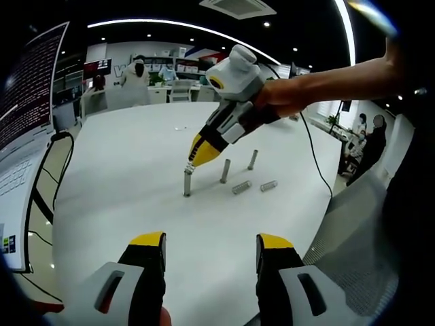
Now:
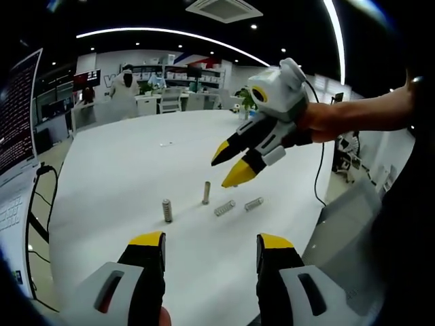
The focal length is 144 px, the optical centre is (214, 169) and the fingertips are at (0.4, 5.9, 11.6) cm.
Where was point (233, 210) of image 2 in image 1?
[250, 190]
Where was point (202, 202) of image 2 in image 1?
[220, 181]
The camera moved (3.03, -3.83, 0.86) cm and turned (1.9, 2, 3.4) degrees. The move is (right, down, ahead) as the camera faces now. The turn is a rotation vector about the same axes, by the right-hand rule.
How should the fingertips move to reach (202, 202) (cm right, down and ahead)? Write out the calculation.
Same point in image 1: (220, 181)
Lens distortion: too large to triangulate
Depth by eye ≈ 32.2 cm
Right of the camera ≈ -2.8 cm
Down from the camera ≈ 7.6 cm
From the fingertips = (right, down, depth) - fingertips = (-2.8, 7.6, 32.2) - (0.4, 5.9, 11.6) = (-3.2, 1.7, 20.6) cm
Between the fingers? no
